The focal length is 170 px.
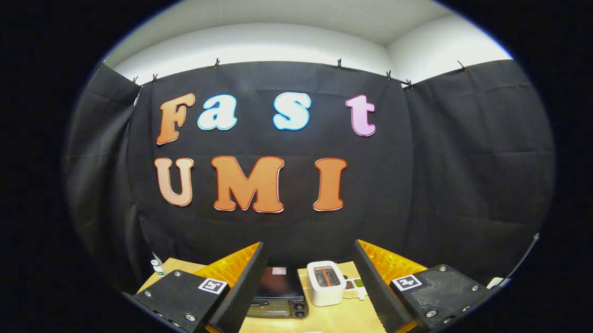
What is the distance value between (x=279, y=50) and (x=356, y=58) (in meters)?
0.571

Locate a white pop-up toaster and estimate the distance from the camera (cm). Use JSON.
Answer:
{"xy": [325, 282], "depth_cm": 46.5}

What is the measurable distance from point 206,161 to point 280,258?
0.702 metres

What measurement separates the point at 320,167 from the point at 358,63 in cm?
94.8

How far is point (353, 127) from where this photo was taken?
2.825 feet

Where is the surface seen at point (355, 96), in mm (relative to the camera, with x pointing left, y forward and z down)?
(-333, 867, -469)

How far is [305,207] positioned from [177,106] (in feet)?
3.256

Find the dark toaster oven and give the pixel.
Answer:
(278, 292)

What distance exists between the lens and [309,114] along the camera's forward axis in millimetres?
834

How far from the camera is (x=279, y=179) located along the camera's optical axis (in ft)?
2.657

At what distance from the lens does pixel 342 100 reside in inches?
33.72

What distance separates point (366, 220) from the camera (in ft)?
2.785

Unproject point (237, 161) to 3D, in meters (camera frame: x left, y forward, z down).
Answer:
(0.287, 0.794, -0.029)

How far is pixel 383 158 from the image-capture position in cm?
87.2

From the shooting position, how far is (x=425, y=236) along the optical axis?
0.723m

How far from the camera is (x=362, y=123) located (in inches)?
34.22

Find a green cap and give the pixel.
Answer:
(158, 267)

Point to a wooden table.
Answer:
(333,323)
